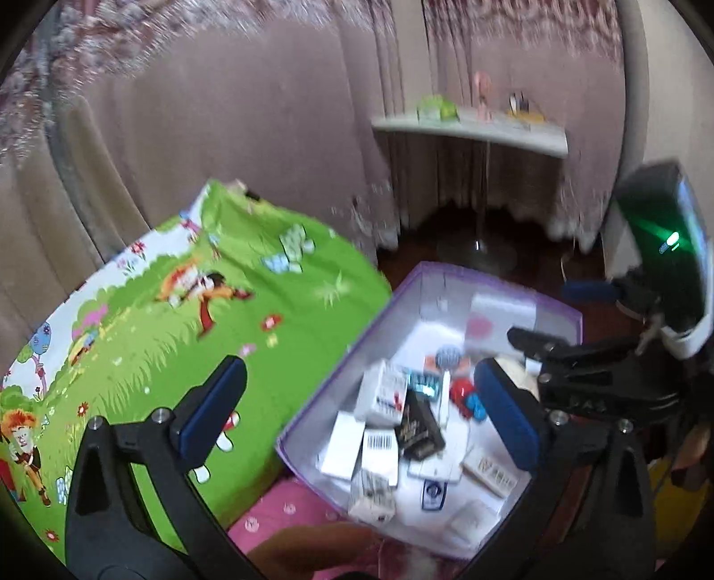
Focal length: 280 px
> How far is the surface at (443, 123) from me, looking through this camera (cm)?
79.7 cm
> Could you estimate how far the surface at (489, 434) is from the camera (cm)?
28.7 cm
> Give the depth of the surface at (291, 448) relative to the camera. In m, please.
0.233 m
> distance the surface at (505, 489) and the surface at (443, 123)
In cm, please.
97.4 cm
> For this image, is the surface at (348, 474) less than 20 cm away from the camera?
no
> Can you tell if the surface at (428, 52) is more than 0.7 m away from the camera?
yes
